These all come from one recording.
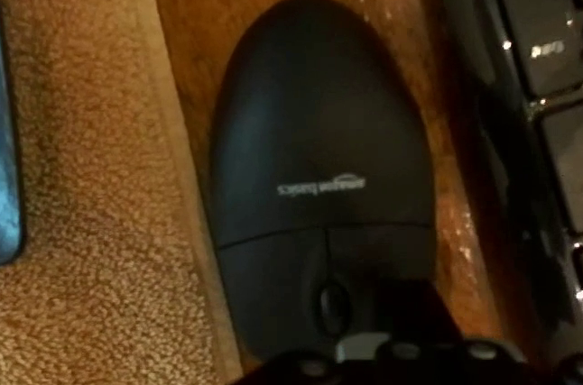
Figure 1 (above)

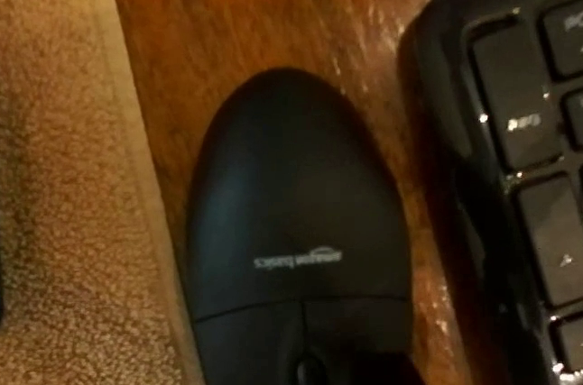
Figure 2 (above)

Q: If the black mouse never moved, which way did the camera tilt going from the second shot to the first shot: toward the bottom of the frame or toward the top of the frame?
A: Toward the bottom of the frame.
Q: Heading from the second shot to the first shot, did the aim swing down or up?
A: Down.
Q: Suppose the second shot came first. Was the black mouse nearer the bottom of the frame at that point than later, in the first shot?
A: Yes.
